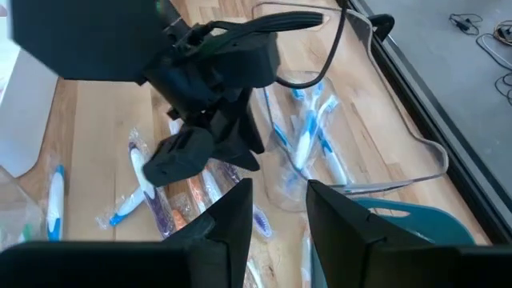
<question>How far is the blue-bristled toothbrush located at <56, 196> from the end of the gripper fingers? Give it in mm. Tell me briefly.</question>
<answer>The blue-bristled toothbrush located at <56, 196> is 257 mm away.</answer>
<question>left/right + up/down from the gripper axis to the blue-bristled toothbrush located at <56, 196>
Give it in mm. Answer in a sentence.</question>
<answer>It's 209 mm left and 82 mm down in the gripper's frame.</answer>
